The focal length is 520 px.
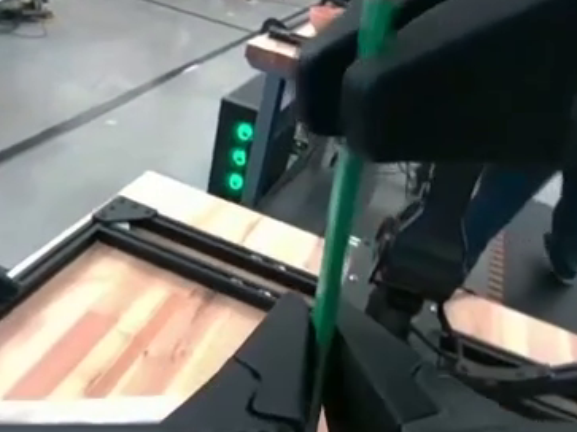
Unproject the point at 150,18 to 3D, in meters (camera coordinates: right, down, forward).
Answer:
(-1.218, -1.737, 4.524)

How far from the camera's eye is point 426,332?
558 millimetres

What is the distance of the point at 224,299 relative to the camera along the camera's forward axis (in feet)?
1.979

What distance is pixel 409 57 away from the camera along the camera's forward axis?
62mm

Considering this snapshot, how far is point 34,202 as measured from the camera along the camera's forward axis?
2088 mm

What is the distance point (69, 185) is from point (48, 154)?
279mm

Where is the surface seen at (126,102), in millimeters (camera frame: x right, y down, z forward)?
(-972, -679, 3069)

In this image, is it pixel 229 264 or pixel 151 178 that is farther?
pixel 151 178

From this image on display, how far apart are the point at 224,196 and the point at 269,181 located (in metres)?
0.201

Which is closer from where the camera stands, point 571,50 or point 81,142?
point 571,50

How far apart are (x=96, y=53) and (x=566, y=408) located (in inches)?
148.13

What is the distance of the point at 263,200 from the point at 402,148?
2.209 m

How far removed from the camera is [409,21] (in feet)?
0.226

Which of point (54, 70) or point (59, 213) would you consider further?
point (54, 70)

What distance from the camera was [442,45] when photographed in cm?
6.3

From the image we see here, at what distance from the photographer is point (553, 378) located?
52.0 cm

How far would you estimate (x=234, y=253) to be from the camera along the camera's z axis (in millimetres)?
646
